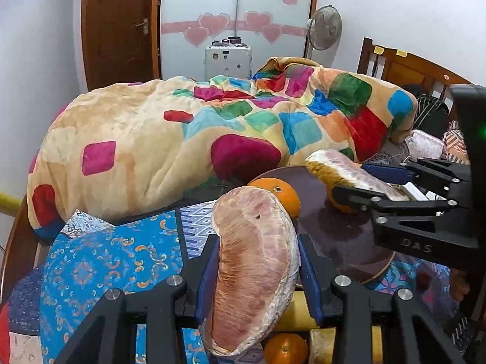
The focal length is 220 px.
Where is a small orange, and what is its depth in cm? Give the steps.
Location: (285, 192)
Opposite edges: (261, 178), (300, 209)
Size in pixels = √((300 - 261)² + (209 - 178)²) = 50 px
Physical size ≈ 5.3 cm
Distance from the camera = focal length × physical size / size in pixels = 220 × 5.3 / 50 = 23.3 cm
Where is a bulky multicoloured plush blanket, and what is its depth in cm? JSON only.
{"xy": [125, 150], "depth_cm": 39.6}
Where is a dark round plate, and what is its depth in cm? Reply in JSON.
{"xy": [343, 238], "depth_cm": 23.0}
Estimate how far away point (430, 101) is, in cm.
80.4
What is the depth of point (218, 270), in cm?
10.3
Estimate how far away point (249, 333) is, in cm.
7.9
